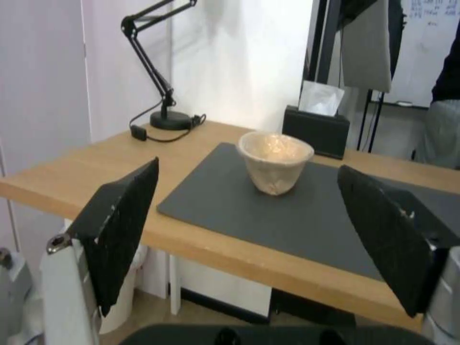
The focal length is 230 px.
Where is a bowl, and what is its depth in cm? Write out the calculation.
Location: (280, 174)
Edges: (239, 139), (298, 176)
Apparent span = sqrt((298 - 239)**2 + (176 - 139)**2) = 70 px
Actual span ~ 13.3 cm
Depth = focal length * actual span / apparent span = 230 * 13.3 / 70 = 43.7 cm
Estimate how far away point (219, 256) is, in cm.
33.4
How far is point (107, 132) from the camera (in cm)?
112.3
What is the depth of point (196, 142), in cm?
72.0
